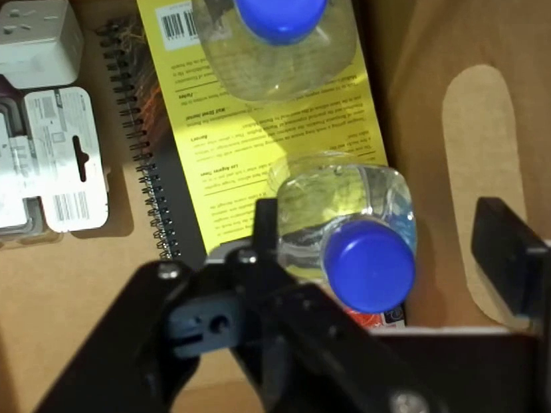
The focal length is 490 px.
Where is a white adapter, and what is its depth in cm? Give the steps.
Location: (36, 40)
Edges: (29, 0), (35, 87)
Size in the image = √((35 - 29)² + (87 - 0)²) = 87 px
True size ≈ 5.6 cm
Distance = focal length · true size / size in the image = 490 · 5.6 / 87 = 31.5 cm
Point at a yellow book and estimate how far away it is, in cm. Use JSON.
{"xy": [233, 135], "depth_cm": 33.2}
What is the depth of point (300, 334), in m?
0.09
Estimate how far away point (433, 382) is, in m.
0.08
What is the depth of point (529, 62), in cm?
15.3
